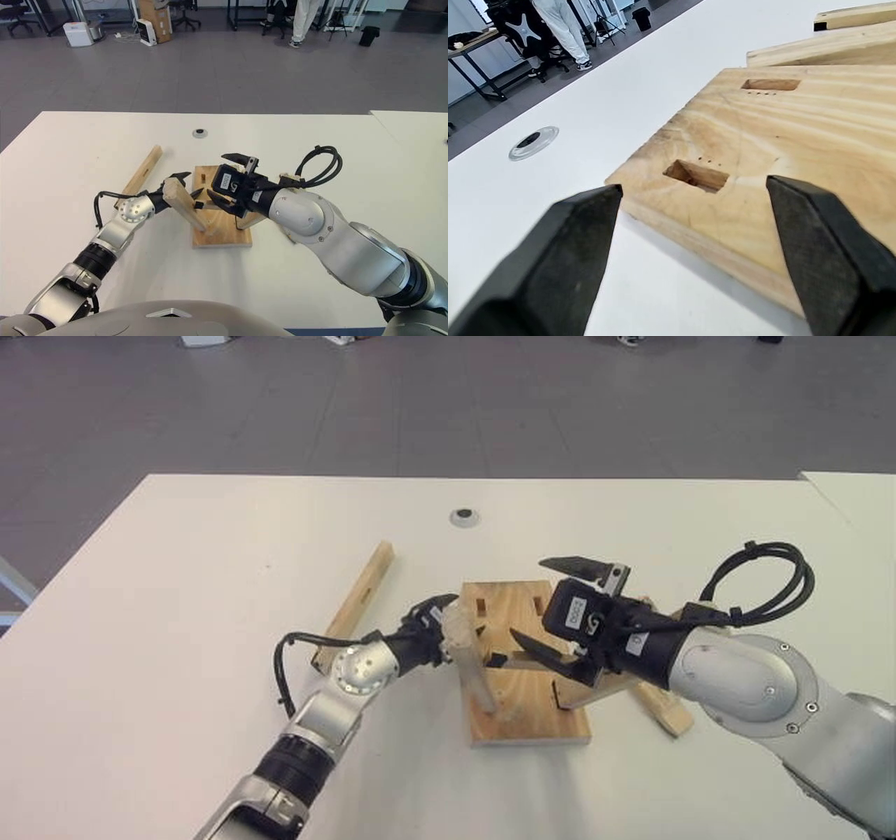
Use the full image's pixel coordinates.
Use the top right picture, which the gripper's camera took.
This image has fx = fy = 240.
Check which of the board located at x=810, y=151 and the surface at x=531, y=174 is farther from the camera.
surface at x=531, y=174

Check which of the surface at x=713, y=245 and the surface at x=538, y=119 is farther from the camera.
surface at x=538, y=119

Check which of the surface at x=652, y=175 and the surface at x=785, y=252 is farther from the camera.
surface at x=652, y=175

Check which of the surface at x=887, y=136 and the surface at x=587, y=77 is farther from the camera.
surface at x=587, y=77

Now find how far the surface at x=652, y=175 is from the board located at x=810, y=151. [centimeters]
8.1

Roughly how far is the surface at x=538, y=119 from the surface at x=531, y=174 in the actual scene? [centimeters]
13.0

